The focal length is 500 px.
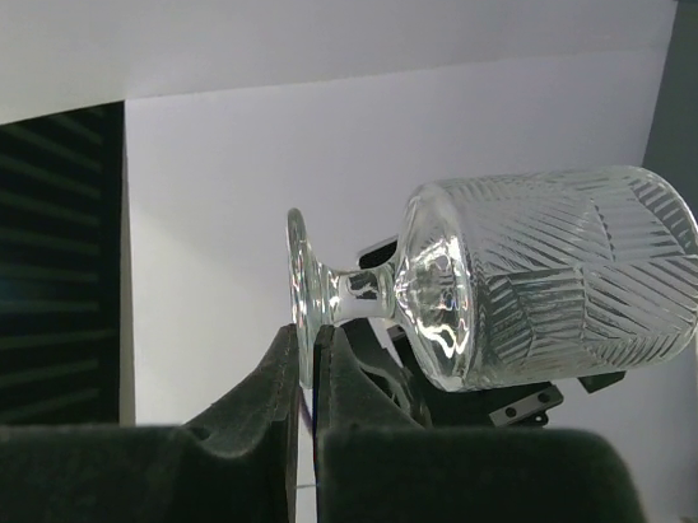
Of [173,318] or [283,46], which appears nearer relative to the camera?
[283,46]

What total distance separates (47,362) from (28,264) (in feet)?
1.615

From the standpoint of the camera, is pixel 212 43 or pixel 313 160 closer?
pixel 212 43

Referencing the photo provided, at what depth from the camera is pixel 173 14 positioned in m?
0.655

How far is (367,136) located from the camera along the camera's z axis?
86.7cm

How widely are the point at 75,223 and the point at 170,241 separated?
2.063 m

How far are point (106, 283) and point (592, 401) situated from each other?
2714mm

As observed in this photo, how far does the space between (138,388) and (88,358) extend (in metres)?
2.049

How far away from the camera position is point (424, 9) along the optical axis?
0.678 meters

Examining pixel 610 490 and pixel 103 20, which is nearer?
pixel 610 490

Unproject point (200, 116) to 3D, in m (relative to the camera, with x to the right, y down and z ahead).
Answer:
(-0.272, -0.266, 0.911)

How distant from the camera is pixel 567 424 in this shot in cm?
80.0

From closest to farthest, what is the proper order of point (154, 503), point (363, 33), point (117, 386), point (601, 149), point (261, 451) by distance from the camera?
point (154, 503)
point (261, 451)
point (363, 33)
point (601, 149)
point (117, 386)

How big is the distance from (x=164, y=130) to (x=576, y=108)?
0.720 metres

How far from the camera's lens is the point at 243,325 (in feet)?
2.923

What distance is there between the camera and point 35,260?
2360mm

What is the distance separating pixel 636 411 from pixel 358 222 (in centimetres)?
53.8

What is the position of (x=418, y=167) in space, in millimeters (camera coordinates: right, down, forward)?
(117, -160, 853)

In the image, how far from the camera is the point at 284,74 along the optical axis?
0.851 meters

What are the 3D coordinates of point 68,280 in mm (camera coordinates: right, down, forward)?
(-1469, 100, 2559)

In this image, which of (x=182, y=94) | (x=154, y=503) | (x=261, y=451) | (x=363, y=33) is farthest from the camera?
(x=182, y=94)

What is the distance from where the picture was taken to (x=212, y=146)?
90.7 centimetres

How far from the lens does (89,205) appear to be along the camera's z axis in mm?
2747
